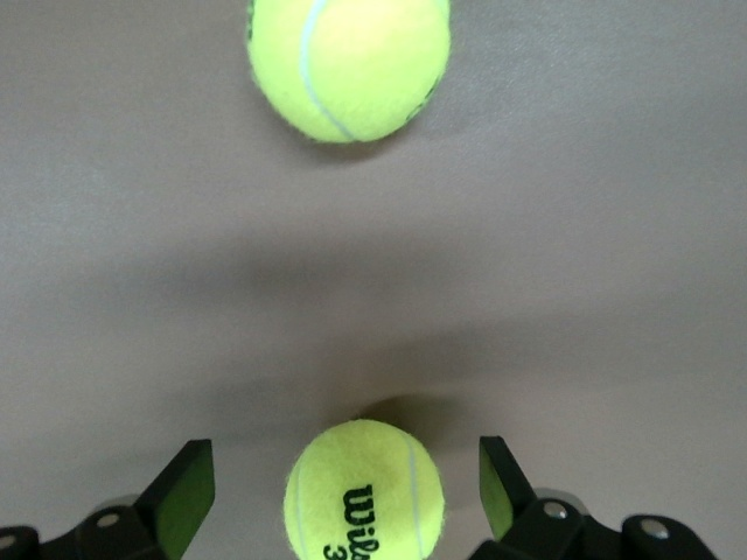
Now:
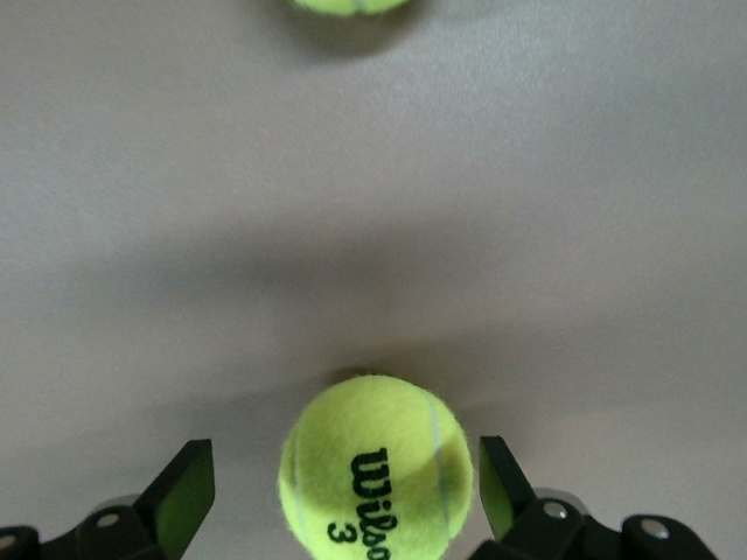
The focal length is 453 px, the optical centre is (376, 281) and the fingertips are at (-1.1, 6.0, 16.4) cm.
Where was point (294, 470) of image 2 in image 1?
[297, 501]
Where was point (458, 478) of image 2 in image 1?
[429, 509]
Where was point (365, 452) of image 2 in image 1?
[354, 488]
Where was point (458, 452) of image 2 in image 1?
[430, 486]
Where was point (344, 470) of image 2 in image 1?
[337, 503]
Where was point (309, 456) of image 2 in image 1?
[309, 491]
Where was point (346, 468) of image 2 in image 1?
[338, 501]
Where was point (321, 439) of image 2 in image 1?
[319, 477]
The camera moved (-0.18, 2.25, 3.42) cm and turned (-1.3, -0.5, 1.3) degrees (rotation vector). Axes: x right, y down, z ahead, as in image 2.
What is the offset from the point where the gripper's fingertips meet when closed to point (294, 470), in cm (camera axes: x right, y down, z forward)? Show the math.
Same point in image 1: (297, 501)
Lens distortion: small
Without the rotation = (297, 501) rotated by (1.3, 0.5, -1.3) degrees = (307, 490)
Parallax in y = 490 - 470 = 20 px
Pixels from centre = 490 - 281 = 209 px
Depth = (focal length · move down - pixels from centre · move ahead) / parallax = (453 · 2.25 - 209 · 3.42) / 20 = (1019.25 - 714.78) / 20 = 304.47 / 20 = 15.2 cm
Right of the camera = (x - centre x) · depth / focal length = (294 - 376) · 15.2 / 453 = -2.8 cm
Down from the camera = (y - centre y) · depth / focal length = (470 - 281) · 15.2 / 453 = 6.3 cm
Offset = (right, down, depth) - fingertips = (-2.8, 6.3, 15.2) - (-1.1, 6.0, 16.4) = (-1.7, 0.3, -1.2) cm
Between the fingers? yes
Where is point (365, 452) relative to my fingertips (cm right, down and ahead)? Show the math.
Same point in image 1: (354, 488)
Lens distortion: small
Without the rotation = (354, 488) rotated by (1.3, 0.5, -1.3) degrees = (363, 476)
Parallax in y = 476 - 452 = 24 px
Pixels from centre = 476 - 281 = 195 px
Depth = (focal length · move down - pixels from centre · move ahead) / parallax = (453 · 2.25 - 195 · 3.42) / 24 = (1019.25 - 666.9) / 24 = 352.35 / 24 = 14.7 cm
Right of the camera = (x - centre x) · depth / focal length = (365 - 376) · 14.7 / 453 = -0.4 cm
Down from the camera = (y - centre y) · depth / focal length = (452 - 281) · 14.7 / 453 = 5.5 cm
Offset = (right, down, depth) - fingertips = (-0.4, 5.5, 14.7) - (-1.1, 6.0, 16.4) = (0.7, -0.5, -1.7) cm
Between the fingers? yes
